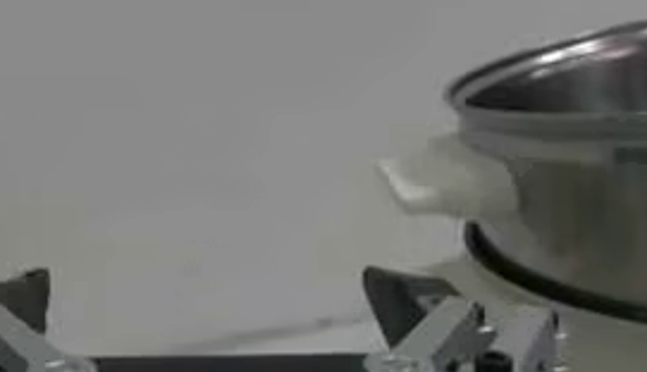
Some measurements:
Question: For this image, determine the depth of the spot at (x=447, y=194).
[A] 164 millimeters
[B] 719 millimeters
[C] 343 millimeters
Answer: C

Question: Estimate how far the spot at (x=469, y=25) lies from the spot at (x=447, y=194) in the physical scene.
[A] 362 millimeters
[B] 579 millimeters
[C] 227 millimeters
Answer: A

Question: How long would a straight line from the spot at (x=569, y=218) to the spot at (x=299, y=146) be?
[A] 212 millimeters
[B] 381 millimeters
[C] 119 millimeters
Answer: B

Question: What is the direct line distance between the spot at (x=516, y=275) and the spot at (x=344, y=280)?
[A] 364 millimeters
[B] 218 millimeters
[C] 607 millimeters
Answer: A

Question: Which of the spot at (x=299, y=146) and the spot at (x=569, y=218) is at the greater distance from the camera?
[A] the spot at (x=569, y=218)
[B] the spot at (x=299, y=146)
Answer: B

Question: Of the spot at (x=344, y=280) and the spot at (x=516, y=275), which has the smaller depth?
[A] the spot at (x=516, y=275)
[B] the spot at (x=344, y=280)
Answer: A

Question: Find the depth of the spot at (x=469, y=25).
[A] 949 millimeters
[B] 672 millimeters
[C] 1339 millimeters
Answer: B

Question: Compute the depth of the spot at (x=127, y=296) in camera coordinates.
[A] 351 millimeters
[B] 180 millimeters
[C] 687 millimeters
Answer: C

